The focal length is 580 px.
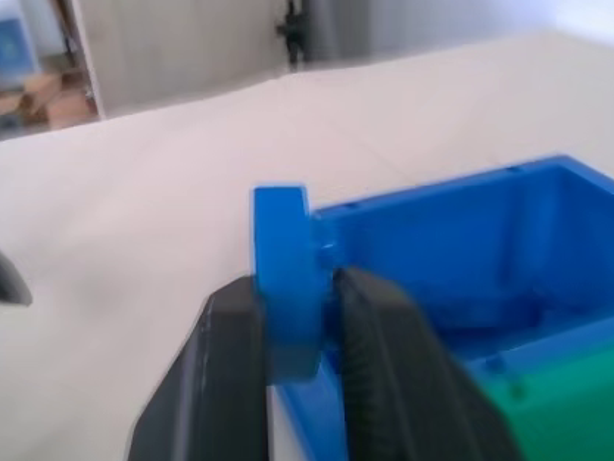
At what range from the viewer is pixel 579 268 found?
28.9cm

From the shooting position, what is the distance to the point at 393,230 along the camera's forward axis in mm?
272

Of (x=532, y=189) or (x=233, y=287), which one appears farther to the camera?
(x=532, y=189)

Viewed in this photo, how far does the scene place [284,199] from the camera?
0.344 ft

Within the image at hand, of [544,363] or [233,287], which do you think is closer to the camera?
[233,287]

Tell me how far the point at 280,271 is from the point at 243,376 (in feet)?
0.097

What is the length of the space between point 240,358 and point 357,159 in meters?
0.466

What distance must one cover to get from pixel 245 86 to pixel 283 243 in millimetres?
675

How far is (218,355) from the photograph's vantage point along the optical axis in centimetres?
7.1

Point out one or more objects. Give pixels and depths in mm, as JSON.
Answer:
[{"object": "small blue block", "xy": [287, 279], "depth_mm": 94}]

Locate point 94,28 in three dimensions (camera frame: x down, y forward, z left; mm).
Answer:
(-359, 1023, 377)

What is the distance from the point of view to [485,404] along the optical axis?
0.067 metres

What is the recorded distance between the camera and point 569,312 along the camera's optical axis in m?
0.292

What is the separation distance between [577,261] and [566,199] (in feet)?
0.101

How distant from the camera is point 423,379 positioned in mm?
68

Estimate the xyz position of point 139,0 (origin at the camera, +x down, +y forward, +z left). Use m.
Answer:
(-0.415, 1.049, 0.304)

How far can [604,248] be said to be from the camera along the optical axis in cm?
27.6
